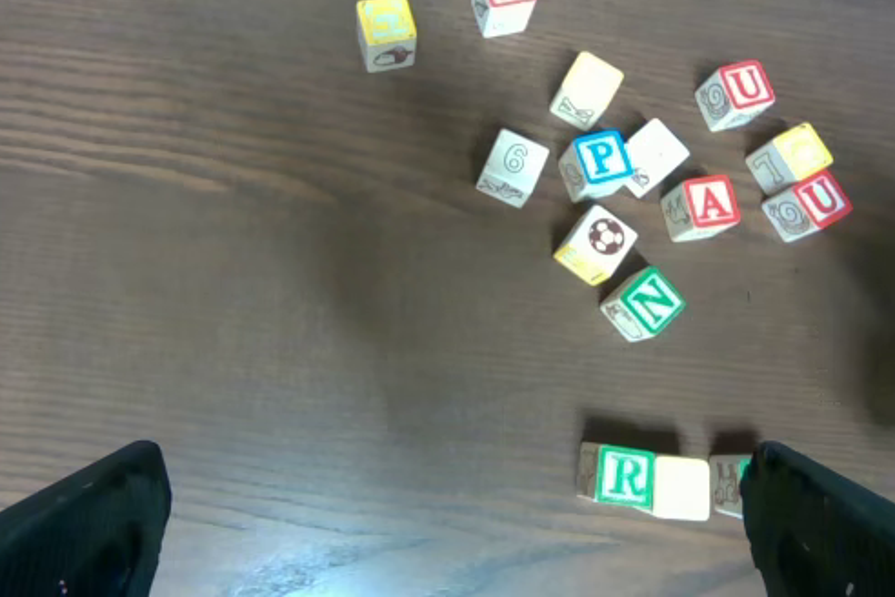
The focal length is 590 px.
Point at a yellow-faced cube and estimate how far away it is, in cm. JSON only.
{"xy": [684, 486], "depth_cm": 30.1}
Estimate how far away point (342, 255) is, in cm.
33.8
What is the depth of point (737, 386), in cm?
34.9
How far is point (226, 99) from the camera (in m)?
0.351
